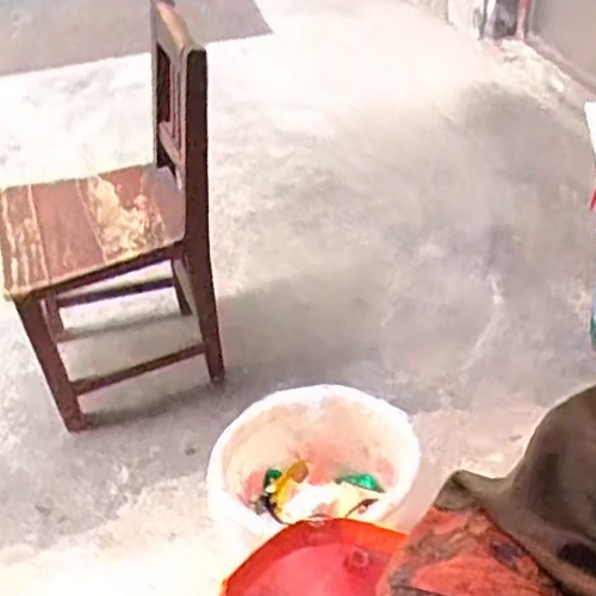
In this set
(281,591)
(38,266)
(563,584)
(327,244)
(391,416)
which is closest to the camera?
(563,584)

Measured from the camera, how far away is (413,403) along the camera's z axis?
47.65 inches

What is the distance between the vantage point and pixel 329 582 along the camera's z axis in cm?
75.2

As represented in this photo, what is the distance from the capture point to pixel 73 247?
1092mm

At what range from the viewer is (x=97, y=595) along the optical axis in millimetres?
979

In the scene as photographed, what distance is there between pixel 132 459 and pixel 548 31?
126.6 cm

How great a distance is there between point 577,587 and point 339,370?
0.97 meters

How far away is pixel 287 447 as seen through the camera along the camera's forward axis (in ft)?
3.09

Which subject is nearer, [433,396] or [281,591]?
[281,591]

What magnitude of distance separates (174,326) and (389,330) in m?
0.40

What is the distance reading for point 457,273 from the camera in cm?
131.6

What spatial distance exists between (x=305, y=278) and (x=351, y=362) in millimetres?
253

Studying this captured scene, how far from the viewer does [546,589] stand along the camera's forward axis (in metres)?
0.28

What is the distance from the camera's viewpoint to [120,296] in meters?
1.38

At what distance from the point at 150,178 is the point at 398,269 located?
19.36 inches

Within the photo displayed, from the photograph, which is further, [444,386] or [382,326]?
[382,326]

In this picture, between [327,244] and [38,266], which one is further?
[327,244]

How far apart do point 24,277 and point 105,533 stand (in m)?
0.38

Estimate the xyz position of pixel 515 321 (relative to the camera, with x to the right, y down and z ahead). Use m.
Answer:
(0.373, 0.040, 1.290)

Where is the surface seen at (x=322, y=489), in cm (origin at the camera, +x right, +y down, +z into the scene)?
(3.0, 23.2, 90.5)

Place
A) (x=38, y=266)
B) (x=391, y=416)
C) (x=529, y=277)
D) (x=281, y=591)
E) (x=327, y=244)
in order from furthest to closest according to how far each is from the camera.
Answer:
1. (x=327, y=244)
2. (x=529, y=277)
3. (x=38, y=266)
4. (x=391, y=416)
5. (x=281, y=591)

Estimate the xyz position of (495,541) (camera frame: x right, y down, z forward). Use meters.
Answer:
(0.080, 0.098, 0.298)

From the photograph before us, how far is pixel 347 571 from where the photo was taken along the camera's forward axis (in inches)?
29.30
